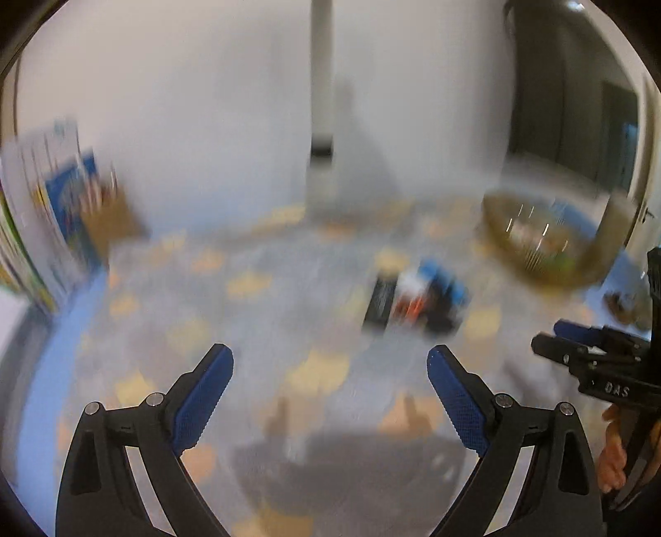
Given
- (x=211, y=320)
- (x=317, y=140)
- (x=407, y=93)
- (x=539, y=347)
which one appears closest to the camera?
(x=539, y=347)

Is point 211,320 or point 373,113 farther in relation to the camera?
point 373,113

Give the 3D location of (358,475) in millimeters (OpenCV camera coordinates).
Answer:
(22, 144, 140)

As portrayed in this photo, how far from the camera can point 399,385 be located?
19.9 cm

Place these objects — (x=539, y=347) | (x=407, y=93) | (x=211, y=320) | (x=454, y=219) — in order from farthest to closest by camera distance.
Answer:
(x=454, y=219), (x=407, y=93), (x=211, y=320), (x=539, y=347)

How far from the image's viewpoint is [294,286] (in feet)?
0.960

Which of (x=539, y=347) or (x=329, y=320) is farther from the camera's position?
(x=329, y=320)

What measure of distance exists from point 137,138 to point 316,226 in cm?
36.0

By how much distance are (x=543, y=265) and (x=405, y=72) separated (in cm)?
36.9

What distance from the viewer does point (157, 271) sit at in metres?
0.320

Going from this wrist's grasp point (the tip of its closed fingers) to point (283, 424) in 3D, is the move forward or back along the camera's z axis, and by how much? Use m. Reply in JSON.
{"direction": "forward", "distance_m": 0.043}

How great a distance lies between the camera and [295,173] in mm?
404

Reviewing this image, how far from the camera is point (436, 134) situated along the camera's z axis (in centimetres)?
38.9

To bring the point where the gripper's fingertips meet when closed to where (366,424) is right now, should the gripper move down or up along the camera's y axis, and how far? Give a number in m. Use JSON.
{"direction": "down", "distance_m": 0.082}

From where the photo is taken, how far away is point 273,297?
283 millimetres

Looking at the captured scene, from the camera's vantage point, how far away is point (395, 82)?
32.4 cm

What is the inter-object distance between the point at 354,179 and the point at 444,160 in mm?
189

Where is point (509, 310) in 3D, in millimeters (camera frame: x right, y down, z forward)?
(228, 45, 257)

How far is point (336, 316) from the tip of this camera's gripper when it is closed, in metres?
0.132

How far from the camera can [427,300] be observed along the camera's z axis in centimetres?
25.2

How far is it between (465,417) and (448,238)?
0.365 metres

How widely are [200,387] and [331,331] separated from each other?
0.178 meters

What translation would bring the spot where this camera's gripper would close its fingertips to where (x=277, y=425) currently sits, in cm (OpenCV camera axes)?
(-3.9, 8.4, 4.1)

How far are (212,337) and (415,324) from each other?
0.212 metres

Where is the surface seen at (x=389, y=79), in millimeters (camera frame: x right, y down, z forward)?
(103, -325, 321)

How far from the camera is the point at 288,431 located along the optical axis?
168mm

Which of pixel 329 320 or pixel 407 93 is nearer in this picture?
pixel 329 320
